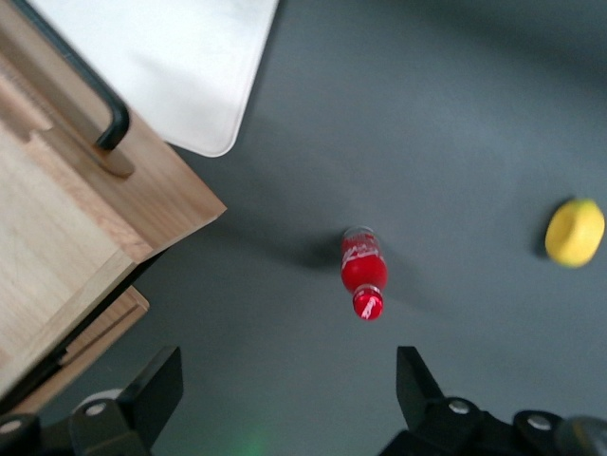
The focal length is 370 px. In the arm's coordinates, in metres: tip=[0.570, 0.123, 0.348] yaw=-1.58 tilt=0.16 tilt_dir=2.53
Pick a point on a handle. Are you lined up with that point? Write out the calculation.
Handle: pixel (117, 130)
Spot straight below the gripper: (325, 199)
Error right in the picture ≈ -0.121 m
Error up in the picture ≈ 0.095 m
Picture right, in the arm's axes = (cos(yaw), sin(yaw)) = (cos(-1.58), sin(-1.58)) = (-0.009, -1.000)
Picture up, in the arm's axes = (-sin(yaw), cos(yaw)) = (1.000, -0.009)
Move = error right × picture right + error up × picture up = -0.121 × (-0.009, -1.000) + 0.095 × (1.000, -0.009) = (0.096, 0.120) m
New position = tip + move = (0.570, 0.123) + (0.096, 0.120) = (0.666, 0.243) m
Distance to move = √(0.096² + 0.120²) = 0.154 m
Lined up (within 0.02 m)? 0.154 ≥ 0.02, so no
